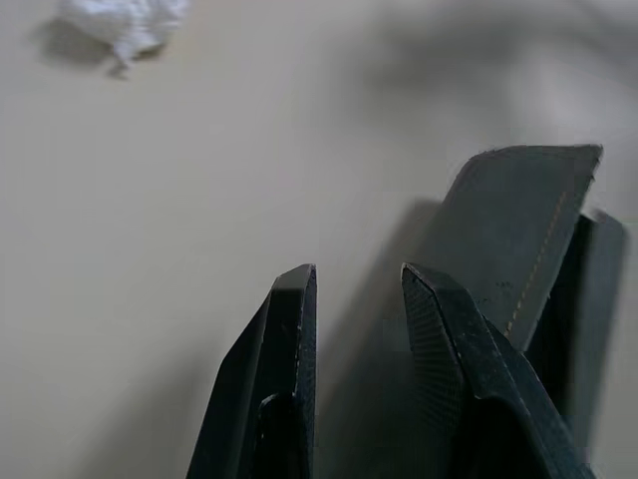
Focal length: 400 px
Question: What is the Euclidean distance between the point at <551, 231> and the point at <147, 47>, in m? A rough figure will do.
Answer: 0.19m or so.

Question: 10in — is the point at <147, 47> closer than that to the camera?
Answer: Yes.

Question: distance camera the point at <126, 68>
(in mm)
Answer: Roughly 187mm from the viewpoint.

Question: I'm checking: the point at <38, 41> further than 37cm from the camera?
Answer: No.

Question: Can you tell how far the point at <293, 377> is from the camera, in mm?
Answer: Around 54mm.

